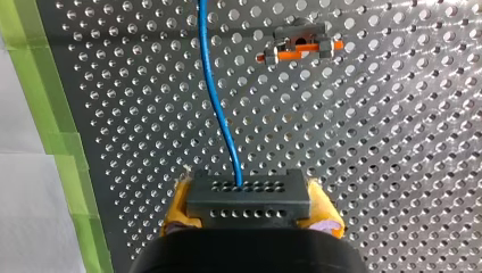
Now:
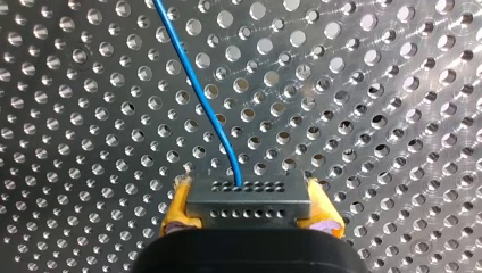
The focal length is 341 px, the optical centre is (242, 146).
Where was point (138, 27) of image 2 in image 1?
[254, 131]
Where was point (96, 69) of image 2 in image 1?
[221, 150]
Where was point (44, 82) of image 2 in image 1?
[185, 152]
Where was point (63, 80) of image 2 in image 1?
[198, 153]
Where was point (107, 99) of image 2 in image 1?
[223, 167]
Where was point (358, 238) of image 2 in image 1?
[371, 270]
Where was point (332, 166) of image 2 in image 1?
[361, 225]
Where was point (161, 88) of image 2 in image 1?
[260, 166]
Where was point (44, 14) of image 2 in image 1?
[196, 115]
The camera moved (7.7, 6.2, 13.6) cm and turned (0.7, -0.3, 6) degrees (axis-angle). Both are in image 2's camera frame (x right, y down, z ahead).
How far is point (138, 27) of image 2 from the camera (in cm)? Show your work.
Match in image 1: (254, 131)
Lens distortion: small
With the camera's turn undone = (254, 131) rotated by (-0.7, 0.3, -6) degrees = (254, 134)
Parallax in x = 254 − 138 = 116 px
Pixels from centre = 254 − 242 = 12 px
Depth = (focal length × move right − pixels from centre × move ahead) ÷ parallax = (341 × 7.7 − 12 × 13.6) ÷ 116 = (2625.7 − 163.2) ÷ 116 = 2462.5 ÷ 116 = 21.2 cm
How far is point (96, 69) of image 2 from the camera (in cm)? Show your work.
Match in image 1: (221, 150)
Lens distortion: small
With the camera's turn undone = (221, 150) rotated by (-0.7, 0.3, -6) degrees = (224, 156)
Parallax in x = 224 − 96 = 128 px
Pixels from centre = 224 − 242 = -18 px
Depth = (focal length × move right − pixels from centre × move ahead) ÷ parallax = (341 × 7.7 − (-18) × 13.6) ÷ 128 = (2625.7 − (-244.8)) ÷ 128 = 2870.5 ÷ 128 = 22.4 cm
